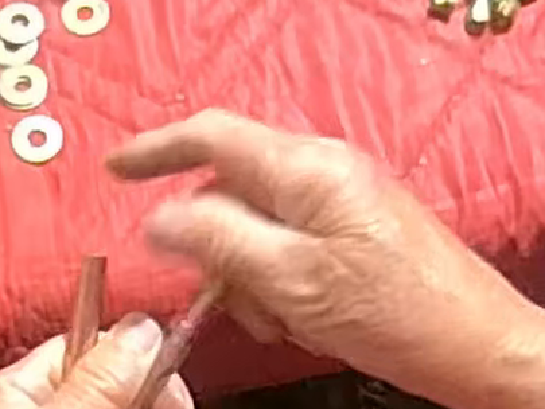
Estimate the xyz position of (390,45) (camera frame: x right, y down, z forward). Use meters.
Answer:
(0.051, -0.070, 0.465)

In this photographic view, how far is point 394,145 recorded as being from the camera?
1.460ft

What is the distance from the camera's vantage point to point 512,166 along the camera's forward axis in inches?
17.55

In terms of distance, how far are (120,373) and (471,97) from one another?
22.1 centimetres

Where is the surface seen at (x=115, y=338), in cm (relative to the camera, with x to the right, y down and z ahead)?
(-5.0, 4.3, 31.8)

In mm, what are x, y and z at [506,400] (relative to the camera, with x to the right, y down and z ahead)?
(67, 58, 308)

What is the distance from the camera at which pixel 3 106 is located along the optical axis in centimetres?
43.1

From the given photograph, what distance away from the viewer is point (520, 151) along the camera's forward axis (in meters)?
0.449

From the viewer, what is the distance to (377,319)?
0.306 meters

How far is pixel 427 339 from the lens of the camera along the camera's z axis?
12.07 inches

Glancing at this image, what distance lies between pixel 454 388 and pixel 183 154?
0.112 meters

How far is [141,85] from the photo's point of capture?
44.4cm

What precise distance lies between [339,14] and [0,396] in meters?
0.245

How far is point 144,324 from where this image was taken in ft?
1.055

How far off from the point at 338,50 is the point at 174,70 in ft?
0.241

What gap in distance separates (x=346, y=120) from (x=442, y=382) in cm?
16.4

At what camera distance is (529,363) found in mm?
305
